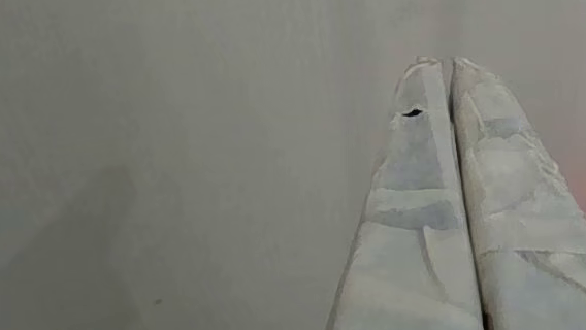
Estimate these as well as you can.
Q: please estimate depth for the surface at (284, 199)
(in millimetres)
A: Around 450 mm
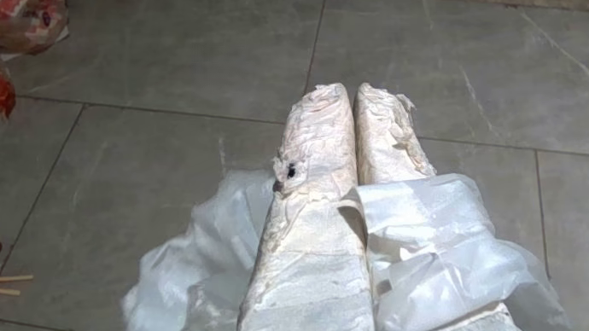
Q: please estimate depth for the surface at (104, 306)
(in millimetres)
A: Around 807 mm
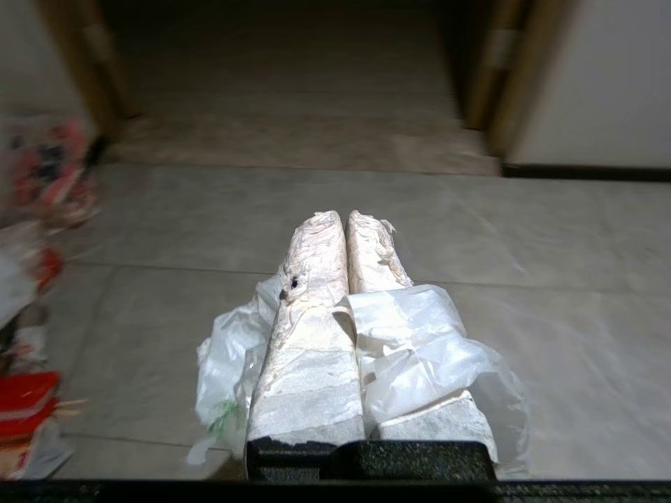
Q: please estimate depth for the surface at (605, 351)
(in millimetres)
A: Around 969 mm
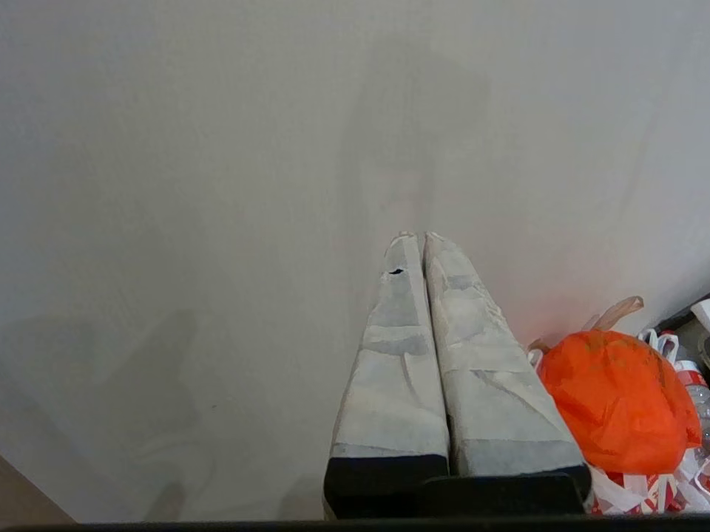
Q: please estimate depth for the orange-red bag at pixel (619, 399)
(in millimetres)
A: Around 551 mm
